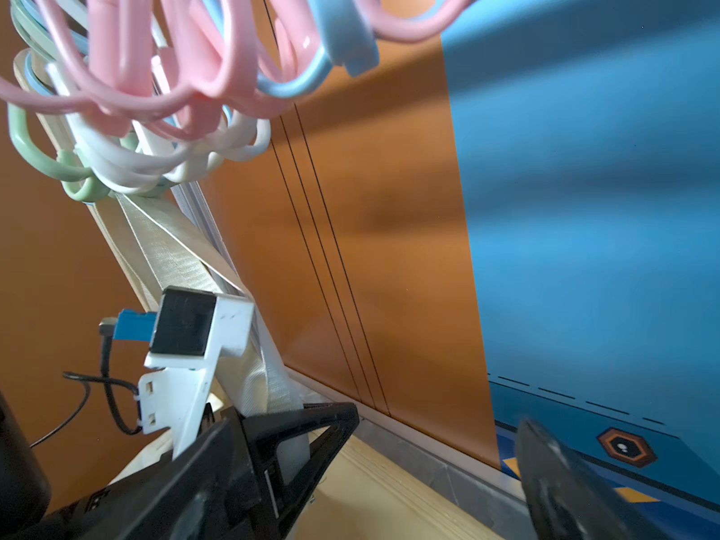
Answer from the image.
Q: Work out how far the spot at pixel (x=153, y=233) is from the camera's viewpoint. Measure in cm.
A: roughly 21.7 cm
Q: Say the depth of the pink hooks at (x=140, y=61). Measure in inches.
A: roughly 3.8 in
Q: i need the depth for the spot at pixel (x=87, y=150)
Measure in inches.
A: roughly 5.6 in
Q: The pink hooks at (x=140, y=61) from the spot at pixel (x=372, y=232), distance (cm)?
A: roughly 30.7 cm
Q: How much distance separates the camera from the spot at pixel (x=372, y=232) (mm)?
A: roughly 391 mm
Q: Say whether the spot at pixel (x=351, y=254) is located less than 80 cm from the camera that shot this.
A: yes
